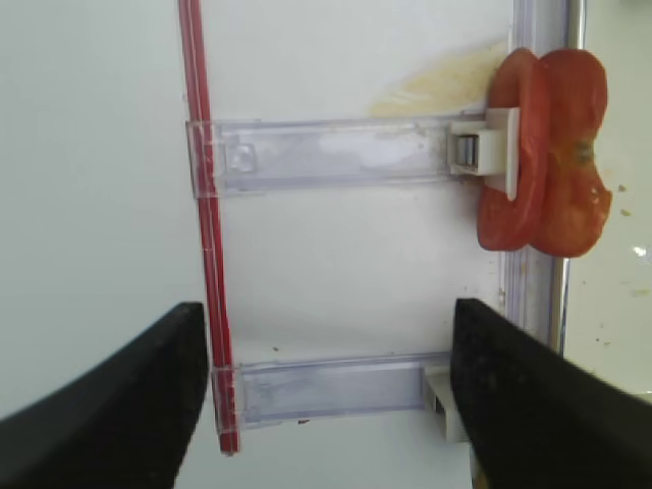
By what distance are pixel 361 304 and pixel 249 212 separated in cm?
8.2

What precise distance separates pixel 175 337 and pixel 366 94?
0.620 feet

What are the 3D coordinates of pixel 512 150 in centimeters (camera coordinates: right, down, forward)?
(8.0, -3.1, 21.7)

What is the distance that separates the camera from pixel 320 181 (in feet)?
0.87

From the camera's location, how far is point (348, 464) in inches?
12.04

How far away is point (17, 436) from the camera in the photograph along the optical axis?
0.211ft

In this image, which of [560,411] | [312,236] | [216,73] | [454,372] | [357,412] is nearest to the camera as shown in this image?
[560,411]

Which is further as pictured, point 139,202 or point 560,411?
point 139,202

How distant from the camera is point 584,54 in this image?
0.21m

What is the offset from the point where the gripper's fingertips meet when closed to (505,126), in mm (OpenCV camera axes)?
(78, -69, 101)

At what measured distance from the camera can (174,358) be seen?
0.317ft

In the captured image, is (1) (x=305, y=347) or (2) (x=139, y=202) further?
(1) (x=305, y=347)

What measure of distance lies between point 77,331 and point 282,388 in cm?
11.8

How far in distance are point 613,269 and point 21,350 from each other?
1.095 ft

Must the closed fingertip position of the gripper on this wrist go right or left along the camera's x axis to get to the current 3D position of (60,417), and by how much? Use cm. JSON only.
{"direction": "left", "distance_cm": 3.8}

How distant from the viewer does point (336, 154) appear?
26.3cm

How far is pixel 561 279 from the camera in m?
0.28

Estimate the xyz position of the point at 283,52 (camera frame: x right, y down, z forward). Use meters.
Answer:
(-0.022, -0.084, 0.251)

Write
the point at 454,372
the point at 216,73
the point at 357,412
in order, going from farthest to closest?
the point at 357,412 → the point at 216,73 → the point at 454,372

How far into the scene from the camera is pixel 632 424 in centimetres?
6.7

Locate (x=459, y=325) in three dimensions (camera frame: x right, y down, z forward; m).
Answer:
(0.030, 0.024, 0.113)

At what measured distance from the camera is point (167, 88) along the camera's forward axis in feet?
0.82

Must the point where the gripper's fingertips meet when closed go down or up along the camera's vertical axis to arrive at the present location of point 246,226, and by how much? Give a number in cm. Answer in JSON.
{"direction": "up", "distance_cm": 2.5}

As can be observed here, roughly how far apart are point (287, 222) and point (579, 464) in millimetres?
214

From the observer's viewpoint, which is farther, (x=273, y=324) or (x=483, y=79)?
(x=273, y=324)

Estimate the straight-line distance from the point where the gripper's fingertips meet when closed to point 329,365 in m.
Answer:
0.18

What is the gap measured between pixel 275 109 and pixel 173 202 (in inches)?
2.86
